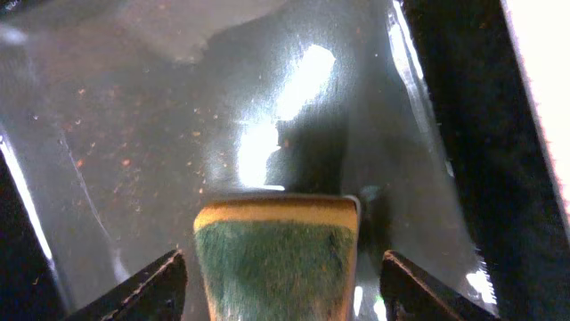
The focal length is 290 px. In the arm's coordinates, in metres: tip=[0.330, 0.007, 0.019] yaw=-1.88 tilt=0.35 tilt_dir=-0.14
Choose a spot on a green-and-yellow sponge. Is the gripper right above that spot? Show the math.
Green-and-yellow sponge: at (277, 259)
Where the gripper would land: (281, 265)
Offset right in the picture: about -0.002 m
Offset up in the picture: about 0.003 m
Picture right, in the arm's axes = (cos(yaw), sin(yaw)) = (cos(-1.88), sin(-1.88)) = (-0.304, -0.953)
Picture up, in the arm's axes = (-sin(yaw), cos(yaw)) = (0.953, -0.304)
Move = offset right * picture right + offset up * picture up = -0.002 * (-0.304, -0.953) + 0.003 * (0.953, -0.304) = (0.003, 0.001) m
New position = tip + move = (0.330, 0.007) + (0.003, 0.001) = (0.333, 0.008) m
Length of the move = sqrt(0.003^2 + 0.001^2) = 0.003 m
Lined up (within 0.02 m)? 0.003 < 0.02, so yes
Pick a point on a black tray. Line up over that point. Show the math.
Black tray: at (134, 106)
Where the gripper would land: (281, 265)
Offset right in the picture: about -0.064 m
Offset up in the picture: about 0.054 m
Picture right, in the arm's axes = (cos(yaw), sin(yaw)) = (cos(-1.88), sin(-1.88)) = (-0.304, -0.953)
Picture up, in the arm's axes = (-sin(yaw), cos(yaw)) = (0.953, -0.304)
Move = offset right * picture right + offset up * picture up = -0.064 * (-0.304, -0.953) + 0.054 * (0.953, -0.304) = (0.071, 0.045) m
New position = tip + move = (0.330, 0.007) + (0.071, 0.045) = (0.401, 0.052) m
Length of the move = sqrt(0.071^2 + 0.045^2) = 0.084 m
Lined up to begin with (within 0.02 m)? 0.084 >= 0.02, so no
